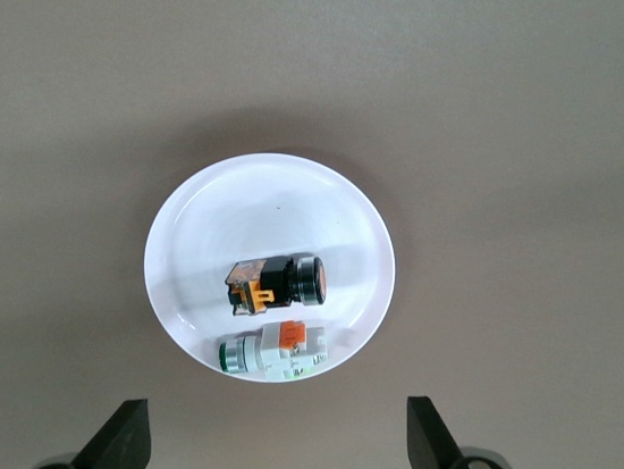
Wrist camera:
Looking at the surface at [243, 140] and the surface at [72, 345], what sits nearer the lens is the surface at [243, 140].
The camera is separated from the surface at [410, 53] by 11.6 in.
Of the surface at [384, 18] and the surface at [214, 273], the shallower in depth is the surface at [384, 18].
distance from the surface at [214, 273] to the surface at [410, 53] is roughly 8.3 in
